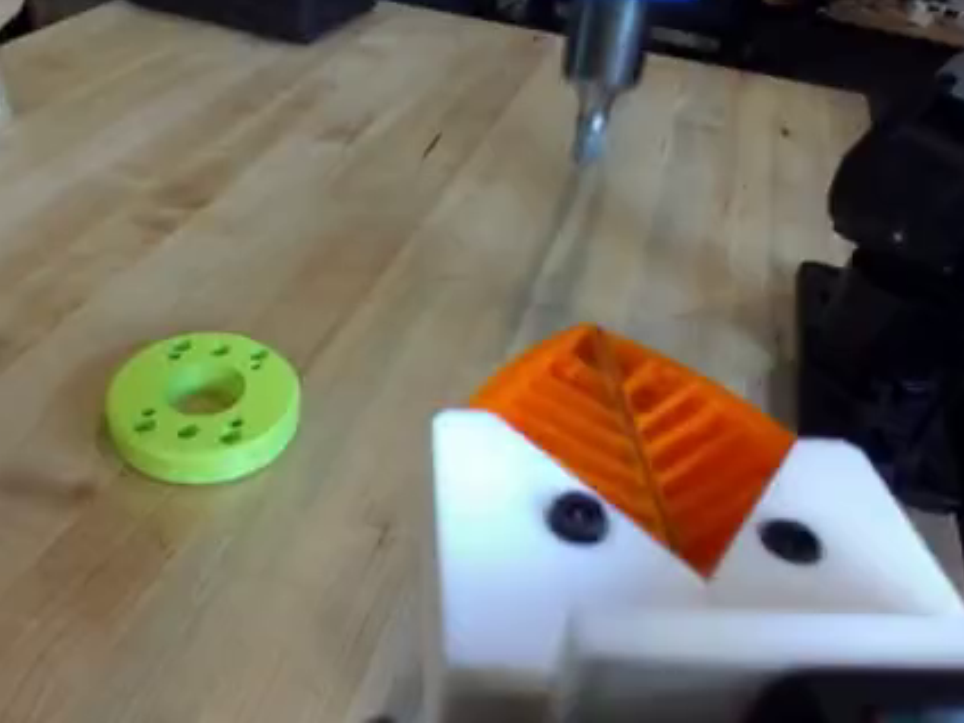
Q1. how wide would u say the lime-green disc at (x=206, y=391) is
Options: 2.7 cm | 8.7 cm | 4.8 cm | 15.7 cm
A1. 8.7 cm

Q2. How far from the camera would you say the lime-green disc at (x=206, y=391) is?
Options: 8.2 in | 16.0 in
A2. 16.0 in

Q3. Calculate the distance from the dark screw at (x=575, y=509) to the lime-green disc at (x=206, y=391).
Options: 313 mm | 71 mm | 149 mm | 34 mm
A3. 313 mm

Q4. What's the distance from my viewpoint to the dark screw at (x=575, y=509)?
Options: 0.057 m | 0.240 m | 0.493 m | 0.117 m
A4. 0.117 m

